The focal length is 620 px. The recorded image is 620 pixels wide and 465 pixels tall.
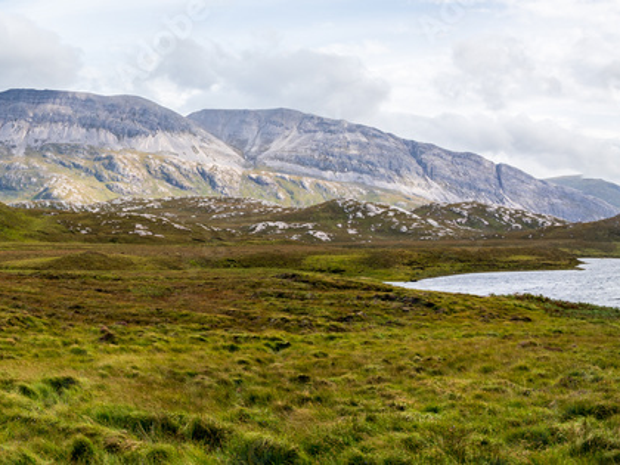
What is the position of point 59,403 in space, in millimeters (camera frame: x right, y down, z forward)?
(-6639, 4587, 17148)

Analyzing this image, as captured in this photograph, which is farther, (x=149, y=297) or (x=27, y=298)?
(x=149, y=297)

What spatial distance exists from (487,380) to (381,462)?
12.3 metres

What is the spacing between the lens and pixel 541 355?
29604 millimetres

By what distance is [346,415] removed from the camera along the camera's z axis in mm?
16222

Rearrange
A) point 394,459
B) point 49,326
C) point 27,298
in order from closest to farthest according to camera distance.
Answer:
point 394,459 → point 49,326 → point 27,298

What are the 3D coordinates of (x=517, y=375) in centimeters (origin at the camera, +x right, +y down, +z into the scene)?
(812, 556, 2360)

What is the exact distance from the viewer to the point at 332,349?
34.8m

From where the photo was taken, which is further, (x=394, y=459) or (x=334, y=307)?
(x=334, y=307)

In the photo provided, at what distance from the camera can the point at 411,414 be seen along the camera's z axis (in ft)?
51.3

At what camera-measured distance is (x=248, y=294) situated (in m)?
73.2

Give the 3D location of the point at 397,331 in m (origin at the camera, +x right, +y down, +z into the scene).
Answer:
(6.77, 7.47, 46.51)

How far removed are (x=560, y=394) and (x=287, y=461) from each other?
10601 millimetres

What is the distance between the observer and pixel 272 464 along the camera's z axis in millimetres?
12019

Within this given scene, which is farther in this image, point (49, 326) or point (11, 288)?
point (11, 288)

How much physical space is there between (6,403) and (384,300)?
183ft

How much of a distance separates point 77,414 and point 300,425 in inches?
212

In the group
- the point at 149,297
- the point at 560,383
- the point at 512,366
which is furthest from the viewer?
the point at 149,297

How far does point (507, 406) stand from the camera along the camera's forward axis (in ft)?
56.3

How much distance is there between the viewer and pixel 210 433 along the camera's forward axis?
44.9ft

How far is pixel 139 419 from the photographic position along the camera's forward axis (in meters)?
14.8

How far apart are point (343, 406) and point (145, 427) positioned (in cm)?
557

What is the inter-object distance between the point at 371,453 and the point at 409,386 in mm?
10323
